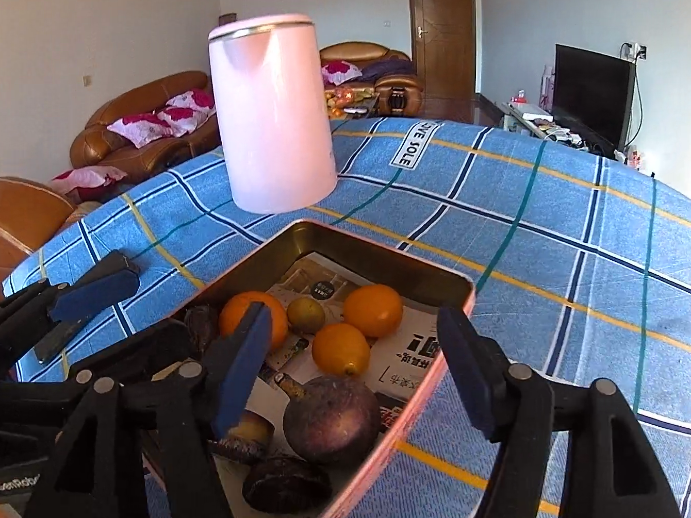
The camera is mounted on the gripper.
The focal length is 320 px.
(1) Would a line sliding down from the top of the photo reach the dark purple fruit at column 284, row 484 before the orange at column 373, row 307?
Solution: no
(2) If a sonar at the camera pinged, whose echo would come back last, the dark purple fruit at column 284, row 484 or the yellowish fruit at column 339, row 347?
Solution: the yellowish fruit
